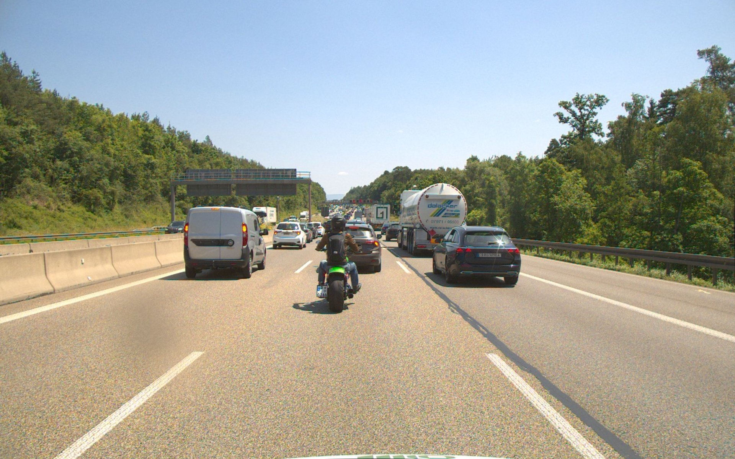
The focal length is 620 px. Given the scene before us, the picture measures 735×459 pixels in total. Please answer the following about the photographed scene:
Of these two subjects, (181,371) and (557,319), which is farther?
(557,319)

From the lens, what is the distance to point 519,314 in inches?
424

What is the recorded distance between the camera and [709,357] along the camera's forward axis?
734cm

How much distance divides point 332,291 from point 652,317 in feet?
17.9

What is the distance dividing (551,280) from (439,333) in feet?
31.4

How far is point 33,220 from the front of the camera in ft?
206

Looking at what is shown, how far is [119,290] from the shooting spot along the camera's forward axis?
44.9 ft

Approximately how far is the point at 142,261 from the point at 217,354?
12.4 metres

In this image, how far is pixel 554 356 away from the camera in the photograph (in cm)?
723

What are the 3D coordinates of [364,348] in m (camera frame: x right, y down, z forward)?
(-0.11, 1.45, 7.63)

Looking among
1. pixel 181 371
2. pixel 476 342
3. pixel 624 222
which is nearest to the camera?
pixel 181 371

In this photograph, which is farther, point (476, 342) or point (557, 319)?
point (557, 319)

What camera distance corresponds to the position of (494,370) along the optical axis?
658 centimetres

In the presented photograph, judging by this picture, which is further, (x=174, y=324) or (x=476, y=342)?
(x=174, y=324)

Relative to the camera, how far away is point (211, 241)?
15.8 meters

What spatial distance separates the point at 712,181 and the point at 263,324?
54.1 meters

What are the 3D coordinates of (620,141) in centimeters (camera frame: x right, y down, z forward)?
(2645, -862, 6619)

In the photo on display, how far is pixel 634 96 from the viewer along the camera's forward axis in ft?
218

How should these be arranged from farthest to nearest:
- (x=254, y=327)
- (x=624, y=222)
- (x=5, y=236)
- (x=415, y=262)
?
(x=5, y=236) > (x=624, y=222) > (x=415, y=262) > (x=254, y=327)

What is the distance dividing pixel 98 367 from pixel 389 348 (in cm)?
330

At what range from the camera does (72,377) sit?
241 inches

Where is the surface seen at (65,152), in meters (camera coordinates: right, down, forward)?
(-38.98, -8.87, 78.25)

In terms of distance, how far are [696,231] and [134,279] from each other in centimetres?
3958
